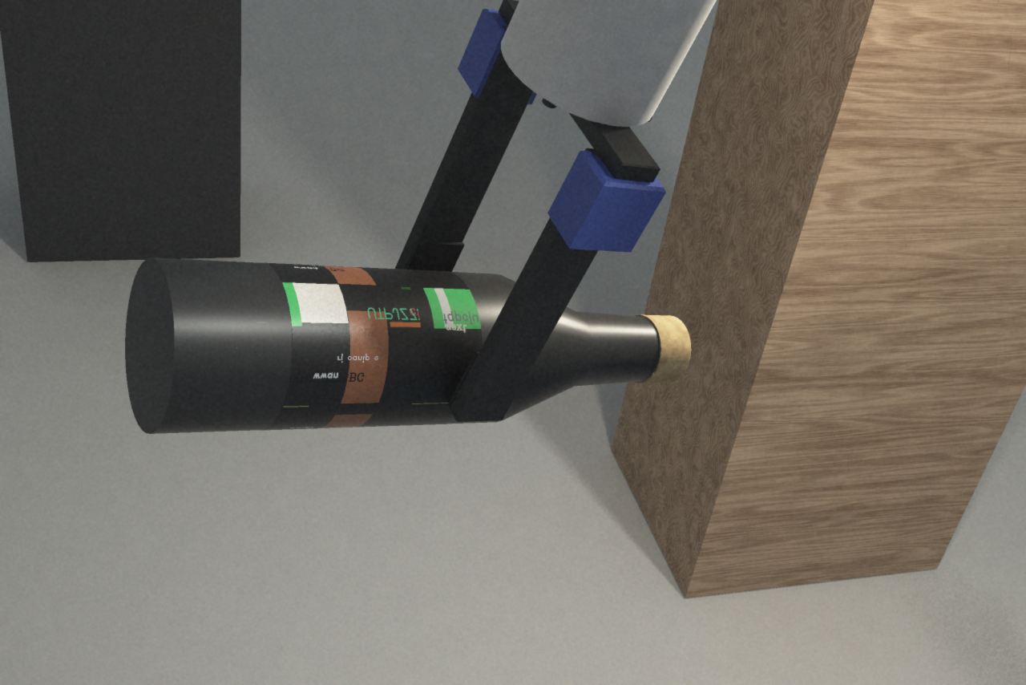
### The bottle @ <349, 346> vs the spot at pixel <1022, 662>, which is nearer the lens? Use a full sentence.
Looking at the bottle @ <349, 346> and the spot at pixel <1022, 662>, the camera sits closer to the bottle @ <349, 346>.

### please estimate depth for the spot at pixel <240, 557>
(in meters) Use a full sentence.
In camera coordinates, the spot at pixel <240, 557> has a depth of 1.55 m.

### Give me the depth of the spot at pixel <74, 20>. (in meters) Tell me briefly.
The depth of the spot at pixel <74, 20> is 1.82 m.

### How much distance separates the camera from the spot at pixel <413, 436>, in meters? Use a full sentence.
Along the camera's viewing axis, the spot at pixel <413, 436> is 1.80 m out.

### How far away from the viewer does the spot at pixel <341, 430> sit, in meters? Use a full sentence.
Relative to the camera, the spot at pixel <341, 430> sits at a depth of 1.79 m.

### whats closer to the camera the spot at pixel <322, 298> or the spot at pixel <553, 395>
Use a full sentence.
In the depth comparison of the spot at pixel <322, 298> and the spot at pixel <553, 395>, the closer one is the spot at pixel <322, 298>.

